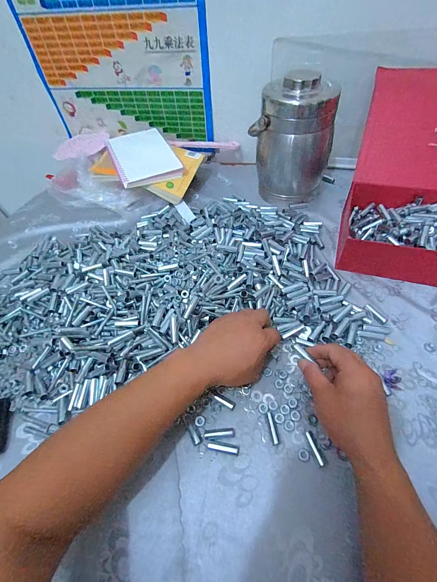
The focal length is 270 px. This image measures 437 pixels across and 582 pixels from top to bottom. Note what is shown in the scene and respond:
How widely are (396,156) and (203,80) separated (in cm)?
48.4

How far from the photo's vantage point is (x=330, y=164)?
2.383 feet

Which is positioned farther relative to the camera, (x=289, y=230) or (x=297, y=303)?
(x=289, y=230)

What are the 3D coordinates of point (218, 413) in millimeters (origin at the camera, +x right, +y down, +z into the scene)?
(0, 169, 372)

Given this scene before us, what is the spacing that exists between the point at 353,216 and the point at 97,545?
2.181 feet

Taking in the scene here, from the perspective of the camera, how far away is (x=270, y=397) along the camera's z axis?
14.87 inches

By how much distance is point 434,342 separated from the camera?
40.8 centimetres

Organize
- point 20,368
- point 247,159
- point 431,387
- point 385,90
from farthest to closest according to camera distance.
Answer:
point 247,159
point 385,90
point 20,368
point 431,387

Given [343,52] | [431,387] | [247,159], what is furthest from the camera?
[247,159]

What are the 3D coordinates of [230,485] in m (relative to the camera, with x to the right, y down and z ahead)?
(0.014, 0.233, 0.323)

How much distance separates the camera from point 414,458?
0.326 m

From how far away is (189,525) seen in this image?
30.2cm

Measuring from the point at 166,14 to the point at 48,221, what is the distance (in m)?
0.551

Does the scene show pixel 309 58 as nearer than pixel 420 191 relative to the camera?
No

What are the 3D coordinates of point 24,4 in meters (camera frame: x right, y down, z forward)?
(-0.441, -0.653, 0.615)

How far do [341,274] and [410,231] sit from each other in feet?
0.440

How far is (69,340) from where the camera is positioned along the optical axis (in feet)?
1.389

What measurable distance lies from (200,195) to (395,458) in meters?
0.641

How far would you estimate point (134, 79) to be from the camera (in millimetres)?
693

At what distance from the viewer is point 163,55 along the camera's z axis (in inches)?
25.33

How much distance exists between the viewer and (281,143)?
0.570m

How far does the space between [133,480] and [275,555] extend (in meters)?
0.178

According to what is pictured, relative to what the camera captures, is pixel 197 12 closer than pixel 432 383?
No
